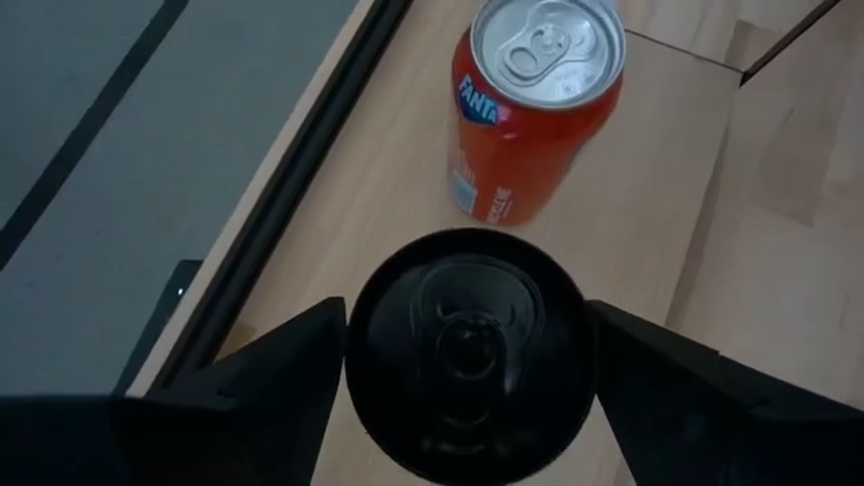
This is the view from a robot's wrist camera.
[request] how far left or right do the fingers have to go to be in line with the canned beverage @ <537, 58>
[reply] 2.5 centimetres to the right
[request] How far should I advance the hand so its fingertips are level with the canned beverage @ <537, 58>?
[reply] around 6.6 centimetres
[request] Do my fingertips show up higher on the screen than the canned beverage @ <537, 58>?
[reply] no
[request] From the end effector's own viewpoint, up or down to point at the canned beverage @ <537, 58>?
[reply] up
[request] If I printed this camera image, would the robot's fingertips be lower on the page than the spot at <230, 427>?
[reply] no
